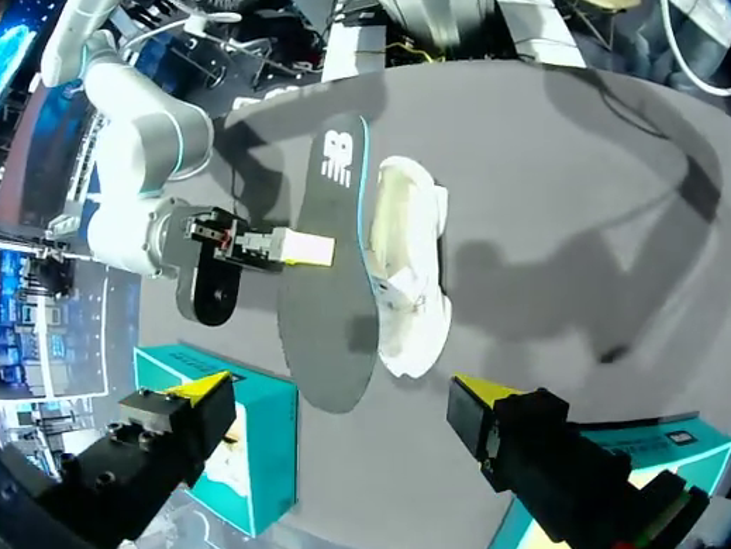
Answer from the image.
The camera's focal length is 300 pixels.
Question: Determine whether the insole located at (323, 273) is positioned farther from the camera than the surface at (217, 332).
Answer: No.

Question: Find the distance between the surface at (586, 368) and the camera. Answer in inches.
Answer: 13.0 in.

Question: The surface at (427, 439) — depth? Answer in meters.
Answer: 0.407 m.

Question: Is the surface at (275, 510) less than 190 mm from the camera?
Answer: No.

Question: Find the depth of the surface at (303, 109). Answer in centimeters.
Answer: 54.7 cm.

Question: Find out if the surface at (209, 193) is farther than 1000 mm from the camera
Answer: No.

